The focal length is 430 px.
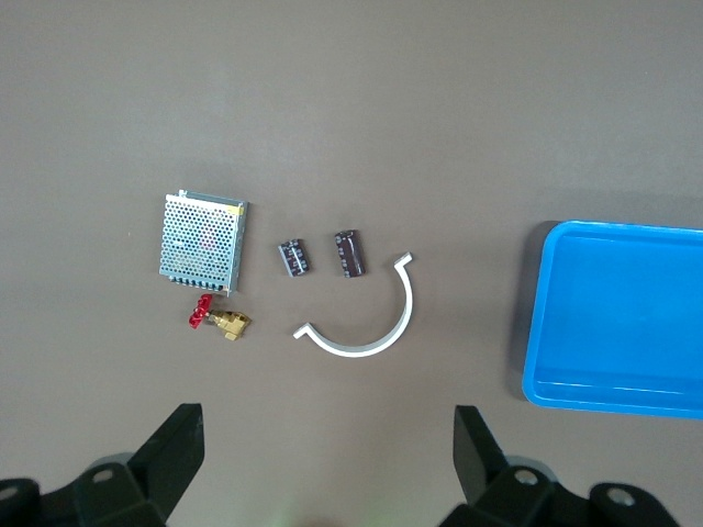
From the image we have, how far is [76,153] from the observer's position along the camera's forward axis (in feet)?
1.925

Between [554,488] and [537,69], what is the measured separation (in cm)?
57.2

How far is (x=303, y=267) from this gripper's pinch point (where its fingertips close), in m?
0.425

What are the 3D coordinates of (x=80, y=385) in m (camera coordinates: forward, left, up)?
(0.651, 0.424, -0.182)

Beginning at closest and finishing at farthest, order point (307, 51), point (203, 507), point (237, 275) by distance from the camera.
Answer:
point (307, 51) → point (237, 275) → point (203, 507)

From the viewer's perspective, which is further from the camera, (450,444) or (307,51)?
(450,444)

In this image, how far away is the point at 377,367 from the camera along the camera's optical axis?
2.061 ft

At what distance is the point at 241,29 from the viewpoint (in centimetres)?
55.0

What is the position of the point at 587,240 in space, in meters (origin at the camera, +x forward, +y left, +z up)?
(0.581, -0.318, 0.037)

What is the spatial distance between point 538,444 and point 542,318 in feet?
0.700

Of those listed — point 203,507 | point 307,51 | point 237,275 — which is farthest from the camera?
point 203,507

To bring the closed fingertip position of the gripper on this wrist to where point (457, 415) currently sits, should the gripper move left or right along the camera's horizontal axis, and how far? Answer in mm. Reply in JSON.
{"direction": "right", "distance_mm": 46}

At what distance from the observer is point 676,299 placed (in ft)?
1.940

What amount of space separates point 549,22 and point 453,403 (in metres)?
0.533

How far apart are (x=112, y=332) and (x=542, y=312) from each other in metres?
0.618

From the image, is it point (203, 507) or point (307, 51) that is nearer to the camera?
point (307, 51)

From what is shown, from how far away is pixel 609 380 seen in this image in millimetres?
616

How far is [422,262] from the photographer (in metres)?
0.597

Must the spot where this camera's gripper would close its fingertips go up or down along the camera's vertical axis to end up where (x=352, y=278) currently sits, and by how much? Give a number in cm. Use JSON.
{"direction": "up", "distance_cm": 4.8}

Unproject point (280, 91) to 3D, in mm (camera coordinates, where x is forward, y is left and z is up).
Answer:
(562, 99, 234)

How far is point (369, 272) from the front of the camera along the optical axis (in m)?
0.603

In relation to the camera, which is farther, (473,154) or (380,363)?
(380,363)

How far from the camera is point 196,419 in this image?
5.68 inches

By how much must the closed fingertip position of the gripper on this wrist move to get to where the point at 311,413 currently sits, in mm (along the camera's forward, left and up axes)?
(482, 56, -159)

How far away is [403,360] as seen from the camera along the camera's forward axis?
625 mm

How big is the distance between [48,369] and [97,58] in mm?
461

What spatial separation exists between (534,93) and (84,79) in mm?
600
